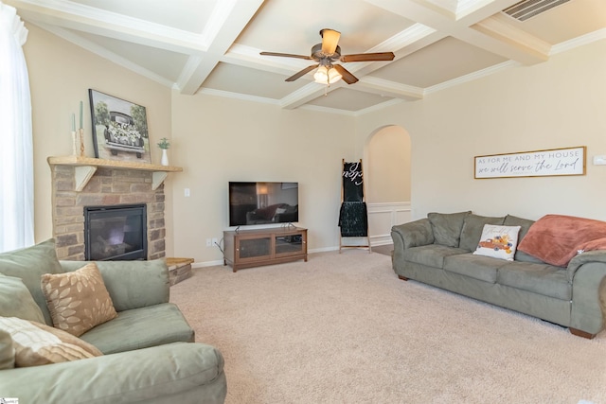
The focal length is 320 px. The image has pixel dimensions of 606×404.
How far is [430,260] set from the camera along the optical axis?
358cm

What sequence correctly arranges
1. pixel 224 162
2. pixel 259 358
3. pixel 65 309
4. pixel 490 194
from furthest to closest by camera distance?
pixel 224 162 → pixel 490 194 → pixel 259 358 → pixel 65 309

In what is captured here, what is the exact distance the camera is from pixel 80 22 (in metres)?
2.62

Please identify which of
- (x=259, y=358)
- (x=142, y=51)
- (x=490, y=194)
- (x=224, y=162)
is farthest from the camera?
(x=224, y=162)

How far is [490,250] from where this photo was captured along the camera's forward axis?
3395 millimetres

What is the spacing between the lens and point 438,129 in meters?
4.64

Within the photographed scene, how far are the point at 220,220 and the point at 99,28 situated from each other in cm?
283

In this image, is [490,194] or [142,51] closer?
[142,51]

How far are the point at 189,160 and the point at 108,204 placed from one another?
138 cm

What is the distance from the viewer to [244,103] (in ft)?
16.3

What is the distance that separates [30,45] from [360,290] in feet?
12.6

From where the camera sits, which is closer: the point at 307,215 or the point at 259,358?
the point at 259,358

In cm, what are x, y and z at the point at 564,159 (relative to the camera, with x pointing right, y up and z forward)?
(280, 46, 338)

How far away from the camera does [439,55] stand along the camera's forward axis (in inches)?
139

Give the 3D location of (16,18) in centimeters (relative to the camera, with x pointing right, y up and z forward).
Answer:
(-214, 137, 236)

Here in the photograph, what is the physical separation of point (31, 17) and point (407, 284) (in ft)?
14.6

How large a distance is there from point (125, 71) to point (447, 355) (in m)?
4.29

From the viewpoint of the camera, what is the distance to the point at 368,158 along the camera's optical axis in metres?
6.16

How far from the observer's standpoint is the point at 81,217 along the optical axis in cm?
316

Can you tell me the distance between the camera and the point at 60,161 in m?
2.80

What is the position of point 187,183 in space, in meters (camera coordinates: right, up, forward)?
(-1.67, 0.28, 4.59)

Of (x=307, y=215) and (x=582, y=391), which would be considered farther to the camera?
(x=307, y=215)

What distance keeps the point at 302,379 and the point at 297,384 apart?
56 millimetres
